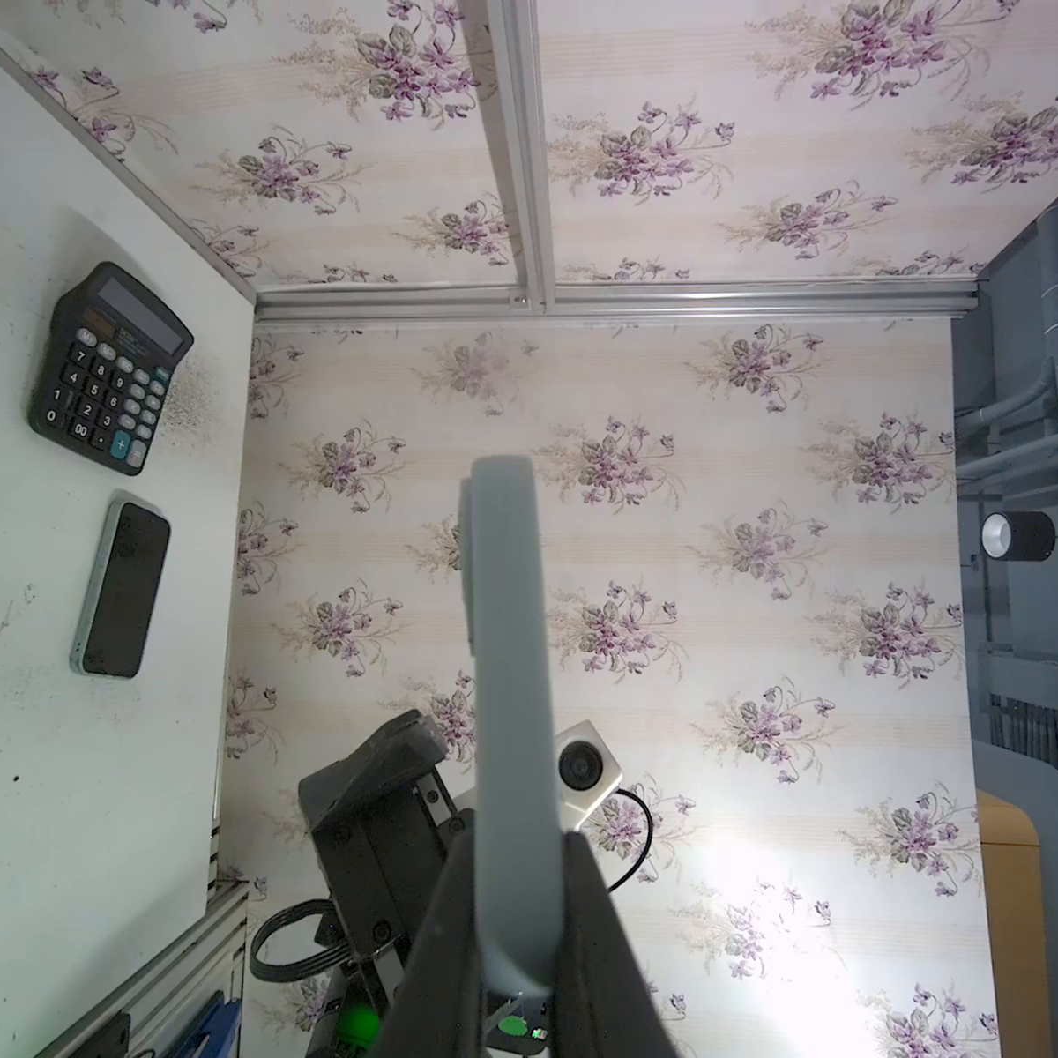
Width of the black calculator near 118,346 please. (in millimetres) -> Roughly 107 millimetres.
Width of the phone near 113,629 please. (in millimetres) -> Roughly 62 millimetres.
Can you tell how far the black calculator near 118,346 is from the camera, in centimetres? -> Roughly 51.9 centimetres.
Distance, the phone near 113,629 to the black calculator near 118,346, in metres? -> Roughly 0.235 metres.
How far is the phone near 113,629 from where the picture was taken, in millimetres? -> Roughly 537 millimetres.
